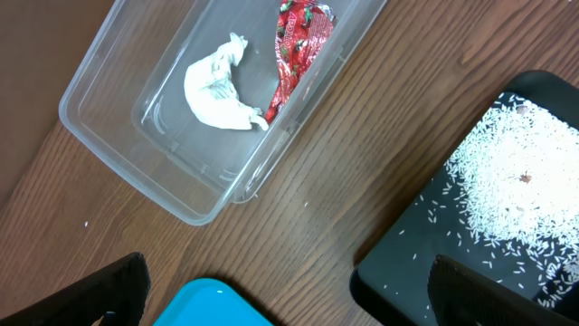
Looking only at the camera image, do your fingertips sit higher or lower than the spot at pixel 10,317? Higher.
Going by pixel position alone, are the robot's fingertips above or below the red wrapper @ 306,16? Below.
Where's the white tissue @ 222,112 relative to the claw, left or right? left
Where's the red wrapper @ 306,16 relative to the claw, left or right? right
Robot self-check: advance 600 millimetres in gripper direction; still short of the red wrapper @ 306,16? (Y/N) N.
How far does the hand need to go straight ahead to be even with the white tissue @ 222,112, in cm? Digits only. 23.2
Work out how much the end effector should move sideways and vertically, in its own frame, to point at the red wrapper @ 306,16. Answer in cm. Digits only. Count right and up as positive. (1.7, 8.1)
